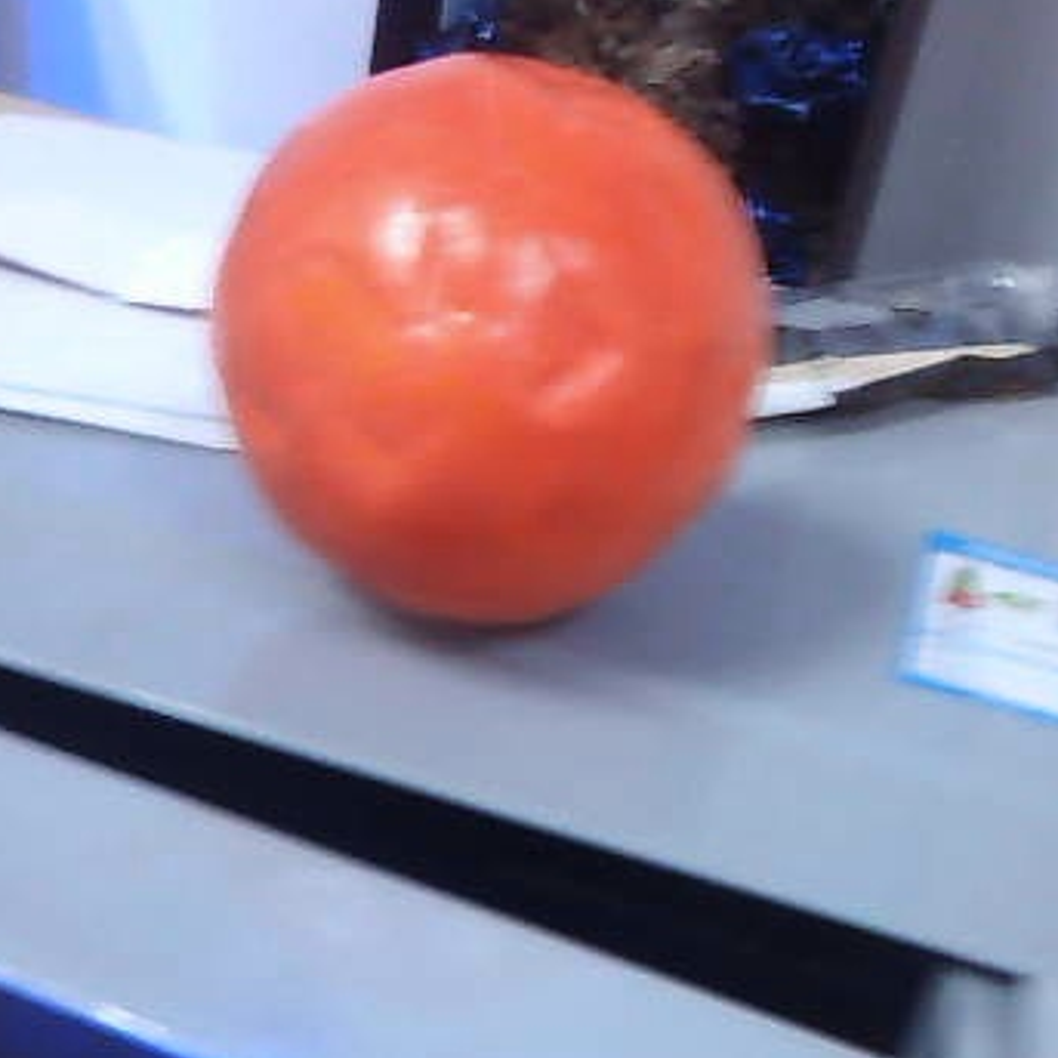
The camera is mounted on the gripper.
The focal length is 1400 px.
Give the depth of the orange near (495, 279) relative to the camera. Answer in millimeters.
It's roughly 163 millimeters from the lens.
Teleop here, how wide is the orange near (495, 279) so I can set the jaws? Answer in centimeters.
7.2 centimeters or so.
